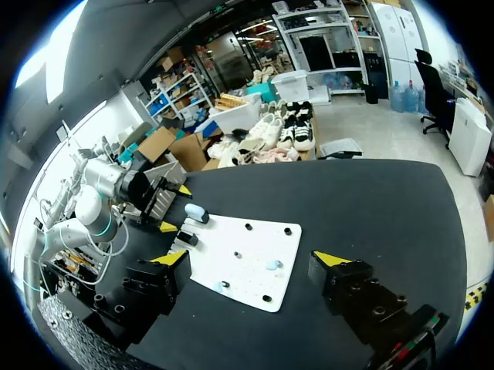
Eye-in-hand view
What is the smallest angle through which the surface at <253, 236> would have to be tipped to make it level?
1°.
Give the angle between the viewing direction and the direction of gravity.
51°.
